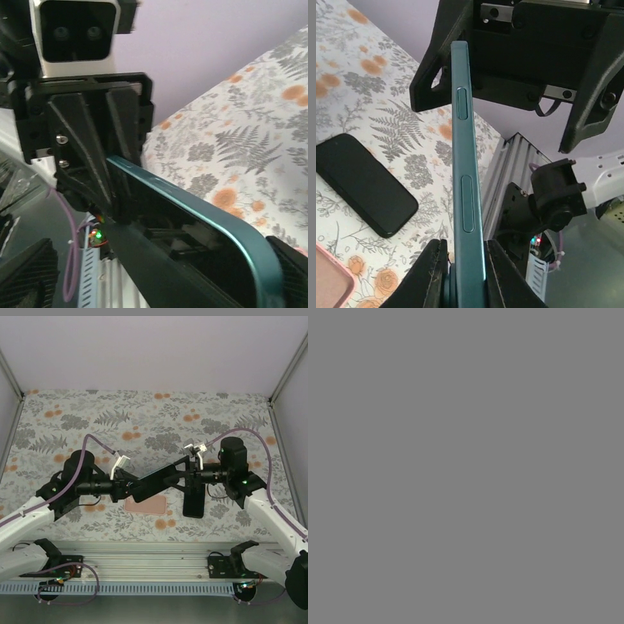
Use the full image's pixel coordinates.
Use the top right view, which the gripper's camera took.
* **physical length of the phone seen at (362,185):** 6 inches
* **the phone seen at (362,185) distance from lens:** 14 inches
